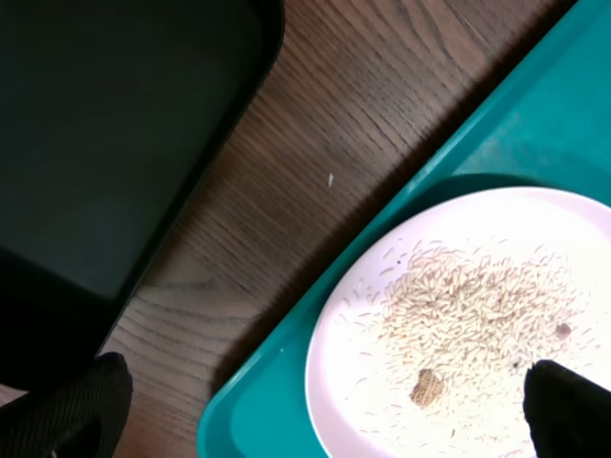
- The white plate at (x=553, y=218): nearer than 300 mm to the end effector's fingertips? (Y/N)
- Y
